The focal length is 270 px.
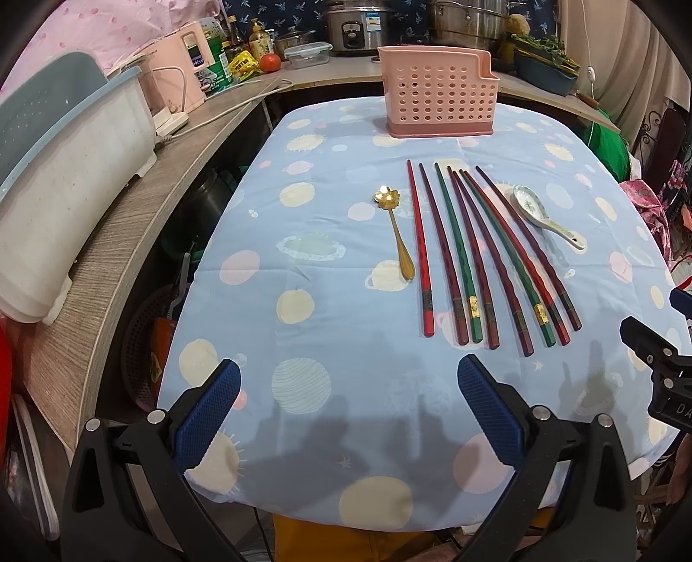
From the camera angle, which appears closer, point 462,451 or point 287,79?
point 462,451

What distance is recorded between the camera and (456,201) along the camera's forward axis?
0.27 meters

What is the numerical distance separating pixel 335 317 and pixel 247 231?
0.16 m

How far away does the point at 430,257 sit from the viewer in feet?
0.79

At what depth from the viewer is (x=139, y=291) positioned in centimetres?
49.8

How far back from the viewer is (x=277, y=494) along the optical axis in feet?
0.47

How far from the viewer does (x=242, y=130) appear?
56.8 centimetres

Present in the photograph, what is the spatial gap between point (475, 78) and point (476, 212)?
0.750ft

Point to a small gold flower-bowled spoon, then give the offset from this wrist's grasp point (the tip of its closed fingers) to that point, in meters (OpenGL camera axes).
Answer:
[396, 229], offset (0.050, 0.086, -0.132)

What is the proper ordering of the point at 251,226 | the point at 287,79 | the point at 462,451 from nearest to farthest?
the point at 462,451 → the point at 251,226 → the point at 287,79

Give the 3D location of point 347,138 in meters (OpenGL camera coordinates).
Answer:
(0.002, 0.224, -0.380)

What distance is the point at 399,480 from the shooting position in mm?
144

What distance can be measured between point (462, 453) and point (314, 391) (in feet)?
0.40

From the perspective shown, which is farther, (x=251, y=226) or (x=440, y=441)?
(x=251, y=226)

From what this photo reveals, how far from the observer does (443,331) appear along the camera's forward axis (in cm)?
20.0

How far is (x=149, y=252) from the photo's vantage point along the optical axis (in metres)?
0.53

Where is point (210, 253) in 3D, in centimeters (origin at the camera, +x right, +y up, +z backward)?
(-16.0, 3.2, -28.4)

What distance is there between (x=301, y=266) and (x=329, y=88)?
547 mm
